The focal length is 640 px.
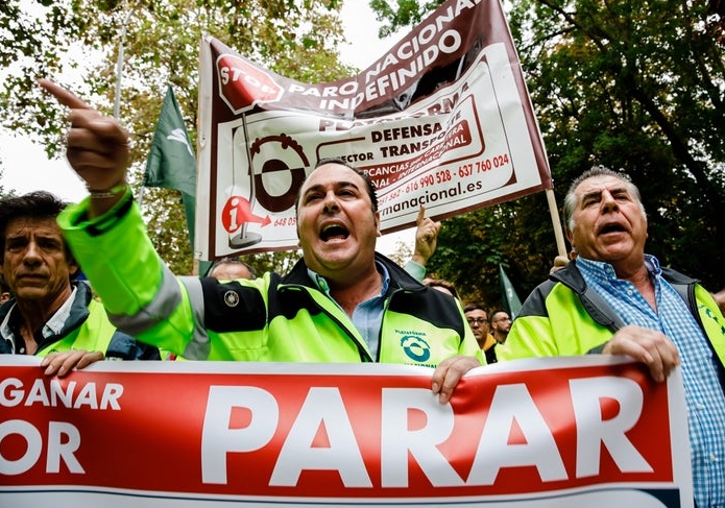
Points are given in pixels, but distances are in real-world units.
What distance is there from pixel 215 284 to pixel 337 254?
45 centimetres

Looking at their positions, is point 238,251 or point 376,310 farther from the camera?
point 238,251

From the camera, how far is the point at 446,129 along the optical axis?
414cm

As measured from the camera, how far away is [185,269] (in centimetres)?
1898

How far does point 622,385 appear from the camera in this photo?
182 centimetres

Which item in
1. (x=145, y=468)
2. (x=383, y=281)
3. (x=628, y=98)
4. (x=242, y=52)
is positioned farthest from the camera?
(x=628, y=98)

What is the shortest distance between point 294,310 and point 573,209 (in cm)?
131

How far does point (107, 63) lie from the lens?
1814cm

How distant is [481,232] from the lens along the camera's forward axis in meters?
16.3

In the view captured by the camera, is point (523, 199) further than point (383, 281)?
Yes

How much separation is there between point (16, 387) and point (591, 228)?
210 cm

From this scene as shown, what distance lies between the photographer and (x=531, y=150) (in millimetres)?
3806

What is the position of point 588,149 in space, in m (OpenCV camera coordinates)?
(4.42, -2.04, 12.44)

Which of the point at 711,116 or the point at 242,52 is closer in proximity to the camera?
the point at 242,52

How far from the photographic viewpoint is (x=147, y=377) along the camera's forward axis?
199 cm

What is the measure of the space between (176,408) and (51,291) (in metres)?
0.93

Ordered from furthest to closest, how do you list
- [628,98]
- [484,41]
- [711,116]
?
[628,98], [711,116], [484,41]

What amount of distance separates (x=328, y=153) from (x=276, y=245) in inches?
28.4

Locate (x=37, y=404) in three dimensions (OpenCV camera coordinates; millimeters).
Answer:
(-1016, 469, 2018)

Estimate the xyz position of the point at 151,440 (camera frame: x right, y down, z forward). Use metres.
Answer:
(-0.62, 0.55, 1.90)

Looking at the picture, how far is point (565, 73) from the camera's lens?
12.2 metres

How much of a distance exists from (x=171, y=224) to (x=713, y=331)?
17108mm

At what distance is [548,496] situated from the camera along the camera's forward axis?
176 centimetres
